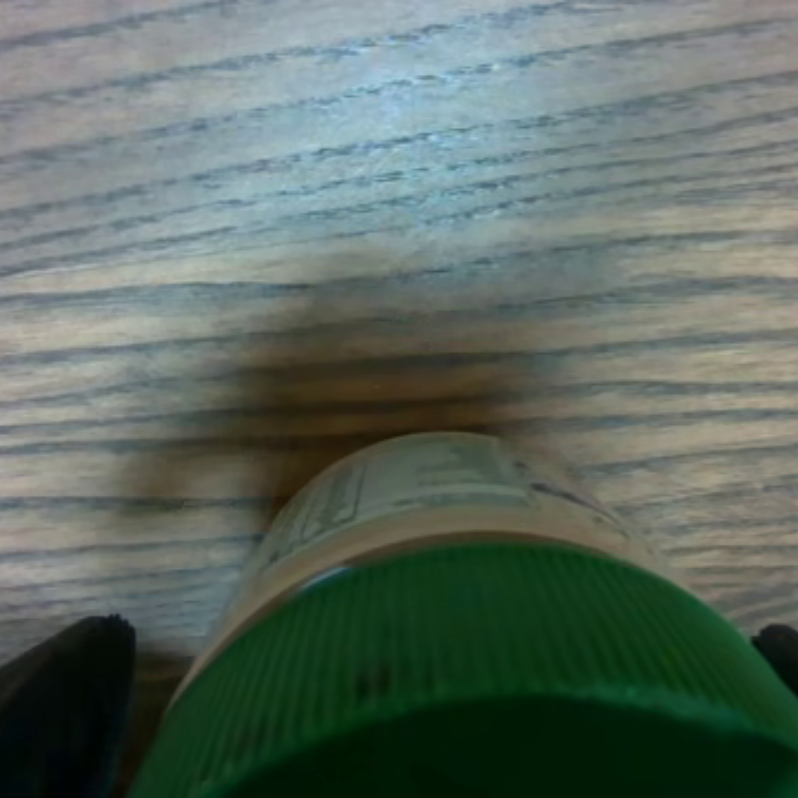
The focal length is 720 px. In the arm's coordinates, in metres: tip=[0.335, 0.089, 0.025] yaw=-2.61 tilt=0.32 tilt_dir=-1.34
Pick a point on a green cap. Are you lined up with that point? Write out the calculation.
Green cap: at (482, 668)
Where the gripper would land: (425, 569)
Error right in the image ≈ -0.002 m
Error up in the image ≈ 0.024 m (as if seen from straight overhead; perspective puts the point's pixel below the landing spot)
Image right, in the arm's axes = (cos(yaw), sin(yaw)) = (cos(-2.61), sin(-2.61)) = (-0.862, -0.507)
Image up, in the arm's axes = (-sin(yaw), cos(yaw)) = (0.507, -0.862)
Move = error right · image right + error up · image up = -0.002 · (-0.862, -0.507) + 0.024 · (0.507, -0.862) = (0.014, -0.020) m
Target = tip + move = (0.335, 0.089) + (0.014, -0.020) = (0.349, 0.069) m
Distance to move = √(0.014² + (-0.020)²) = 0.024 m
Lined up (within 0.02 m)? 0.024 ≥ 0.02, so no
